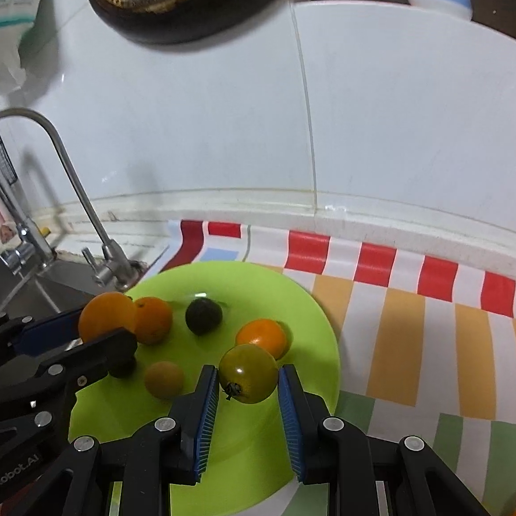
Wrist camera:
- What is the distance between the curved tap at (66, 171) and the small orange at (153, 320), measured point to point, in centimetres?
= 18.6
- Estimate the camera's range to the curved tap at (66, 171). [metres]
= 0.215
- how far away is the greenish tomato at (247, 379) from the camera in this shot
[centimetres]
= 11.2
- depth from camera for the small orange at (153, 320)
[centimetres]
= 21.1
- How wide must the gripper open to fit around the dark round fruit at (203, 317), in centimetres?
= 3.0
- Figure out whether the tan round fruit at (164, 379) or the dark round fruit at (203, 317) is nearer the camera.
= tan round fruit
